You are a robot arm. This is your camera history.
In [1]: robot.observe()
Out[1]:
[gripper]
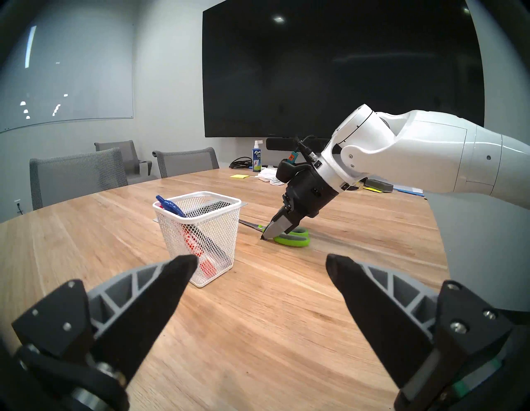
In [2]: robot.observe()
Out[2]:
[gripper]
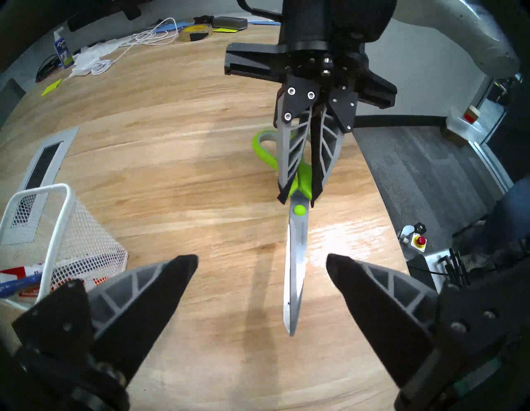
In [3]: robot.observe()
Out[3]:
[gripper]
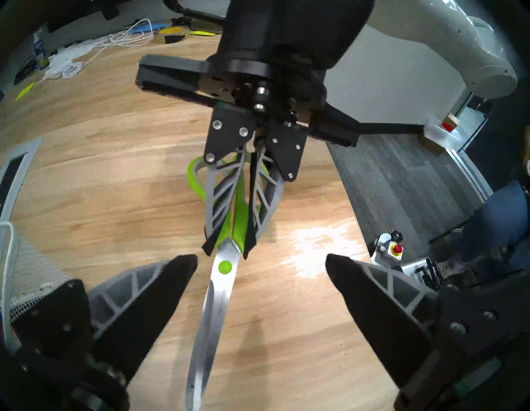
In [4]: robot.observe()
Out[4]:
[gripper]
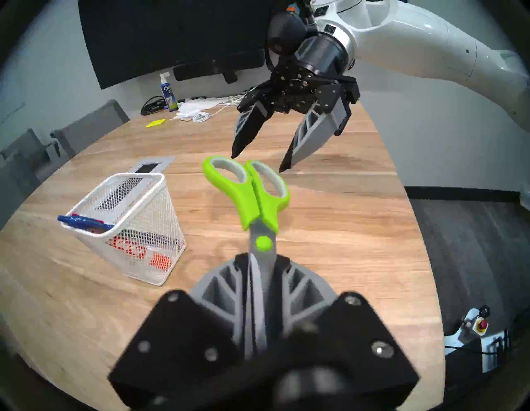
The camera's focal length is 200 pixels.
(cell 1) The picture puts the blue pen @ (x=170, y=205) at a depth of twenty-four centimetres.
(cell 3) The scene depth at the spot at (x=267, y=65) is nine centimetres.
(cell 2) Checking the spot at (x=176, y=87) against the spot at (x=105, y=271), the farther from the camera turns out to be the spot at (x=176, y=87).
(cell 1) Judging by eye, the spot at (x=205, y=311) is twenty-three centimetres from the camera.
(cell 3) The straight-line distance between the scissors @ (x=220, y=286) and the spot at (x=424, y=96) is one hundred ninety-seven centimetres.
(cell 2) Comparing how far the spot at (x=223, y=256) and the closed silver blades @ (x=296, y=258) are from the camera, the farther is the spot at (x=223, y=256).
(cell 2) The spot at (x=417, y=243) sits eighty-two centimetres from the camera.
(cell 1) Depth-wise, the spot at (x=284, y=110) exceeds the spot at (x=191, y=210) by eighty-one centimetres.
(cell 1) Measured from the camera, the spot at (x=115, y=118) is two hundred seven centimetres away.
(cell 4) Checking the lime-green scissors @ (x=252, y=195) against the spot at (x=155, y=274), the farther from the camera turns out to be the spot at (x=155, y=274).
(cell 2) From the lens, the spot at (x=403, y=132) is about one hundred forty-eight centimetres away.
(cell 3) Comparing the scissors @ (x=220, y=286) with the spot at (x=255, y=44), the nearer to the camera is the spot at (x=255, y=44).
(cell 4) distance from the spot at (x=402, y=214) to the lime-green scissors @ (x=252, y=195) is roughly twenty-four centimetres
